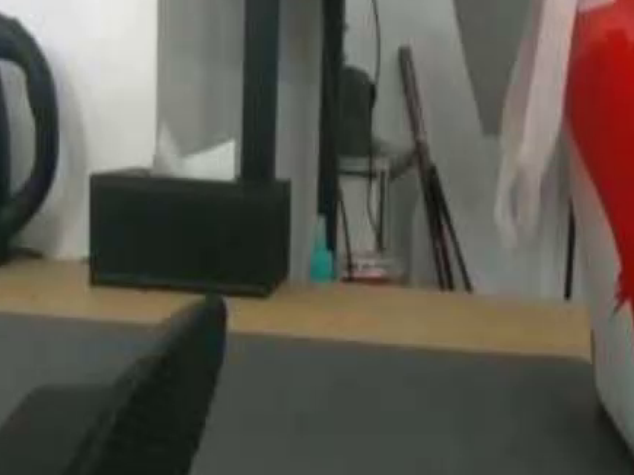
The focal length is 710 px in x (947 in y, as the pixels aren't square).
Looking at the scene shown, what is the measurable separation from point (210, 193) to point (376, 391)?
1.090ft

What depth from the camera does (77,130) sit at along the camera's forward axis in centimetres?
97.4

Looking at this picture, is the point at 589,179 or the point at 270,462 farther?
the point at 270,462

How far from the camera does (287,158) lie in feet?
3.96

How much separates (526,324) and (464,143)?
2.37 metres

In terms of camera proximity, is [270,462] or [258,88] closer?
[270,462]

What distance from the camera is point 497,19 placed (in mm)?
1837

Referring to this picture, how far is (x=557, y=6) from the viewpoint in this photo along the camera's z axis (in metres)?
0.34

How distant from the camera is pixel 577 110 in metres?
0.37

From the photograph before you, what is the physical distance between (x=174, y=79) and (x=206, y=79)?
0.303 ft

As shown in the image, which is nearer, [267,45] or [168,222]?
[168,222]

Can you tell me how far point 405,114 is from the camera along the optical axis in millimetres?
3070

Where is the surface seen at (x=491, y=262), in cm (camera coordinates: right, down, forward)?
(78.5, 9.0, 309.3)

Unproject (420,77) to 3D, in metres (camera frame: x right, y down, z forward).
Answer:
(0.461, -0.518, 3.087)

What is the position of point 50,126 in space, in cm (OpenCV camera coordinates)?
(-30.6, -9.8, 91.6)

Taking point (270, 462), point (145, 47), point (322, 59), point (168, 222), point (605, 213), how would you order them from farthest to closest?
point (322, 59), point (145, 47), point (168, 222), point (270, 462), point (605, 213)

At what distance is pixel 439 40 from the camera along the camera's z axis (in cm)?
304.7

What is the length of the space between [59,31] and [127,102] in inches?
4.18

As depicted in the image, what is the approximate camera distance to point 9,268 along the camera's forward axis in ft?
3.05

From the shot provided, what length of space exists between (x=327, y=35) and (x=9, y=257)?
65.4 cm

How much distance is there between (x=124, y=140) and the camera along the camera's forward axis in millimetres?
964

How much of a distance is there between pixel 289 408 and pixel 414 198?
8.624 feet

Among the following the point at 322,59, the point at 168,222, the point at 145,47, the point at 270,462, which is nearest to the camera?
the point at 270,462
